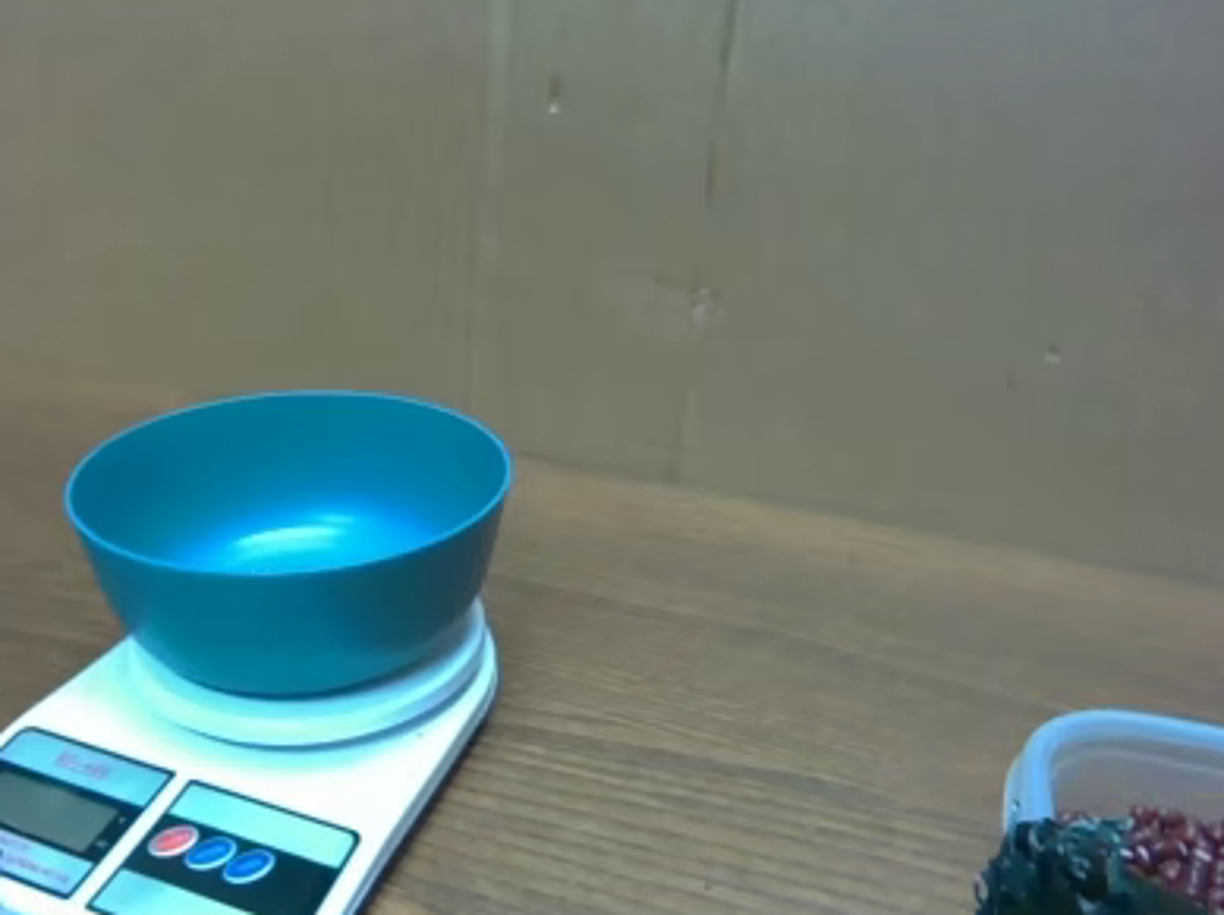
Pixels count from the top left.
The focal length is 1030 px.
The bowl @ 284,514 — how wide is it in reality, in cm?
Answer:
roughly 14 cm
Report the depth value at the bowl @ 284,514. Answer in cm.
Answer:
roughly 47 cm
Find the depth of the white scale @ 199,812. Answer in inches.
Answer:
roughly 13 in
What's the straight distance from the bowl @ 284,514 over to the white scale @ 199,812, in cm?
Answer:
roughly 16 cm
